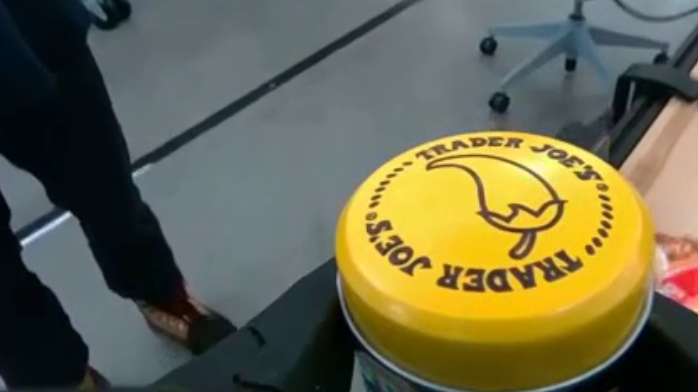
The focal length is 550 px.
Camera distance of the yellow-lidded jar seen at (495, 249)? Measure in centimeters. 7.2 cm.
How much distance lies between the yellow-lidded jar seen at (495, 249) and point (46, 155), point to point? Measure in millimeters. 867 mm.
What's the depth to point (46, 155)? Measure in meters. 0.818 m.
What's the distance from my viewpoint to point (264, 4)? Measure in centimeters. 262.7 cm.
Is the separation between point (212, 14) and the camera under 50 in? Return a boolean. False
